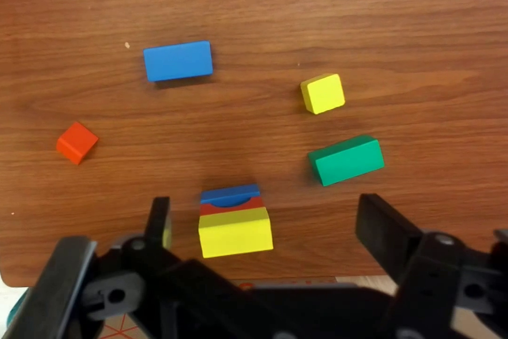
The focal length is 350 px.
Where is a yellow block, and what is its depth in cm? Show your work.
Location: (235, 232)
Opposite edges: (199, 237), (270, 227)
Span in the image = √((270 − 199)² + (237 − 227)²) = 72 px
Real span ≈ 5.9 cm
Depth = focal length × real span / span in the image = 350 × 5.9 / 72 = 28.7 cm
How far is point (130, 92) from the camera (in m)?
0.35
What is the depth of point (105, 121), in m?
0.36
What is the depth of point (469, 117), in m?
0.34
